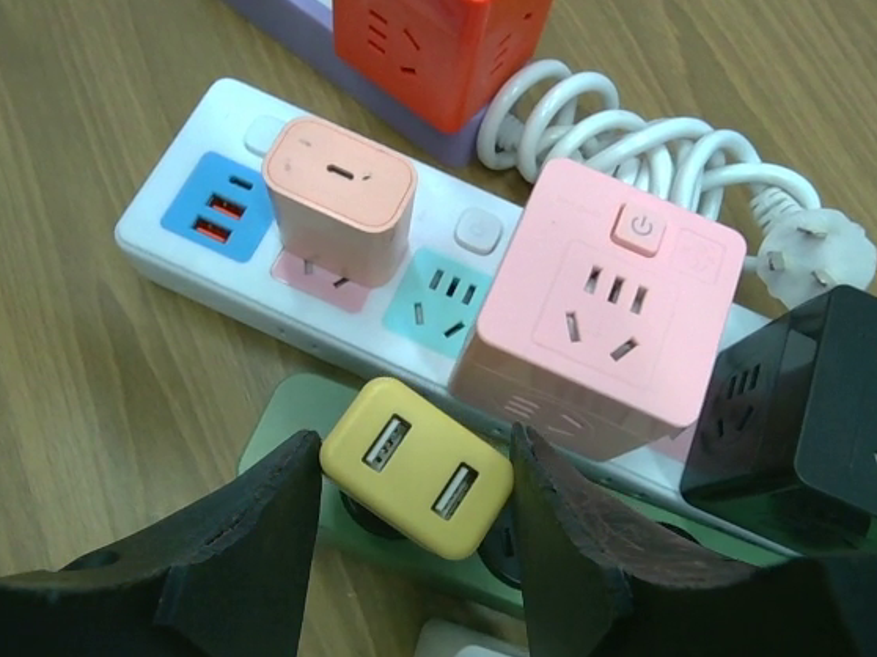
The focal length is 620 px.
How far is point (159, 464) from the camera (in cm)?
21.8
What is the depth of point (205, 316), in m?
0.235
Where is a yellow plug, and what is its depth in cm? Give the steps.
Position in the image: (401, 459)
Edges: (343, 416), (493, 523)
Span in the image = √((493 - 343)² + (523 - 416)²) = 184 px
Actual span ≈ 4.0 cm
Distance = focal length · actual span / span in the image = 620 · 4.0 / 184 = 13.5 cm
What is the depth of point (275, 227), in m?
0.215
